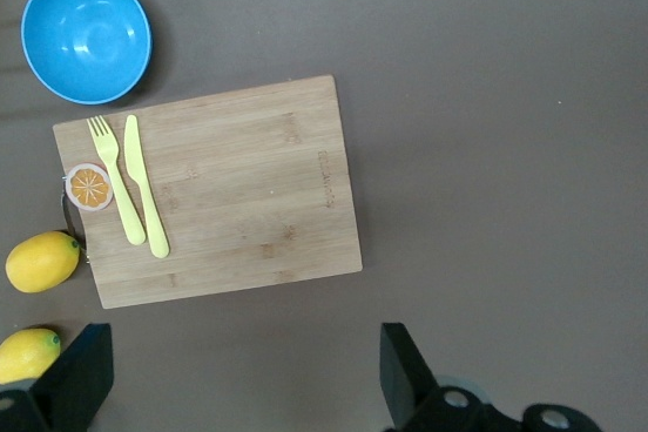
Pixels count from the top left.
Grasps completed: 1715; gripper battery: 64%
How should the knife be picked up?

Grip it across the middle of its handle and lift it straight up off the board.

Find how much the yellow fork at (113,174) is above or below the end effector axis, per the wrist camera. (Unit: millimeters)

From the hand camera's perspective, the yellow fork at (113,174) is offset from the gripper centerline by 15 mm up.

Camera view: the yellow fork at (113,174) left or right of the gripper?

To grasp the yellow fork at (113,174), the jaws have to slide left.

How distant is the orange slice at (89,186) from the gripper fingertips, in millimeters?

From the end effector fingertips to the orange slice at (89,186) it is 426 mm.

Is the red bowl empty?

The bowl is blue, and it's empty.

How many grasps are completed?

1715 grasps have been completed.

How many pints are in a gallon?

There are 8 pints in a gallon.

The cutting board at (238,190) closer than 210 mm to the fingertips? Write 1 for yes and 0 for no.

0

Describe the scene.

A wooden board lies on a grey surface with a pale yellow fork and knife and a round citrus slice on its left side. A bowl sits at the upper left, and two lemon-like fruits are at the left edge. Dark gripper fingers show at the bottom.

